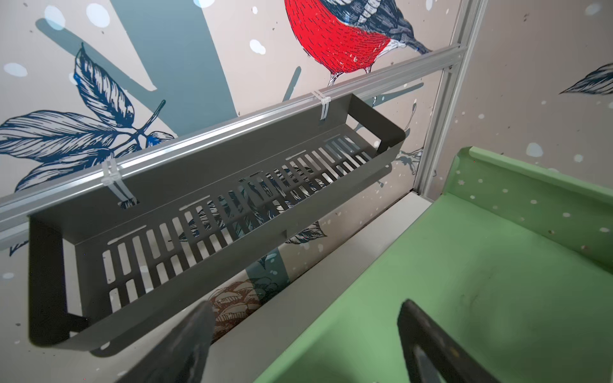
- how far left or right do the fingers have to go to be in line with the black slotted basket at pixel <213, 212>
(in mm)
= left: 114
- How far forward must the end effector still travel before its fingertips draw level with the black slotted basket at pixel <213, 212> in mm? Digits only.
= 170
